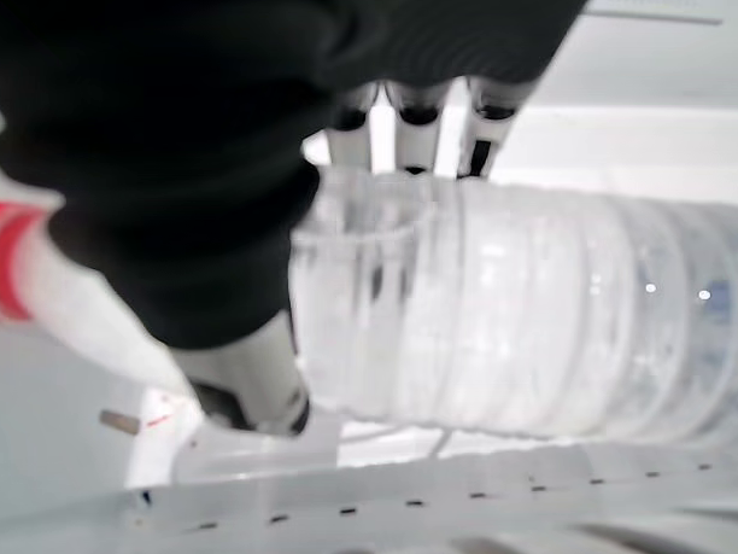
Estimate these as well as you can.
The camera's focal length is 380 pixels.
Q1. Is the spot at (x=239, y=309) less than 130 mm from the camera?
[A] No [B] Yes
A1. B

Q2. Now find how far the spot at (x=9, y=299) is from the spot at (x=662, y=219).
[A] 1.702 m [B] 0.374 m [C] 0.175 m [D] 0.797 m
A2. C

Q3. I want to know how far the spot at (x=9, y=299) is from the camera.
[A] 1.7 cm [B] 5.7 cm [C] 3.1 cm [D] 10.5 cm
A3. D

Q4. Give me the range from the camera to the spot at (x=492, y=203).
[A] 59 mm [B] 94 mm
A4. B

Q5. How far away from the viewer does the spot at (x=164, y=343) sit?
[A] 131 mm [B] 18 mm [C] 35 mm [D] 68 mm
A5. D

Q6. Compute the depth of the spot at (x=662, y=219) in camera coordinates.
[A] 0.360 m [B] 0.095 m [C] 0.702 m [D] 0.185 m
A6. B

